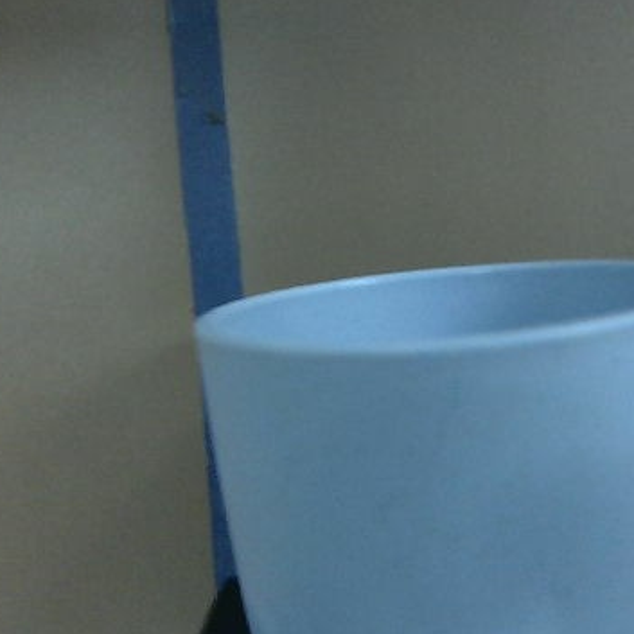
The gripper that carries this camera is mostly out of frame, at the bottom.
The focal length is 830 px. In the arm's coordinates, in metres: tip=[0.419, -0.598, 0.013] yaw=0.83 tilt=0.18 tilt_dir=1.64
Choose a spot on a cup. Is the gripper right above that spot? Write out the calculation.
Cup: at (466, 453)
Spot straight below the gripper: (469, 608)
Offset right in the image ≈ -0.011 m
Offset up in the image ≈ 0.039 m
Image right, in the arm's axes = (cos(yaw), sin(yaw)) = (cos(0.83), sin(0.83)) = (0.675, 0.738)
Image up, in the arm's axes = (-sin(yaw), cos(yaw)) = (-0.738, 0.675)
Move = offset right · image right + offset up · image up = -0.011 · (0.675, 0.738) + 0.039 · (-0.738, 0.675) = (-0.036, 0.018) m
New position = tip + move = (0.419, -0.598) + (-0.036, 0.018) = (0.383, -0.580) m
Distance to move = √((-0.036)² + 0.018²) = 0.040 m
Lined up (within 0.02 m)? 0.040 ≥ 0.02, so no
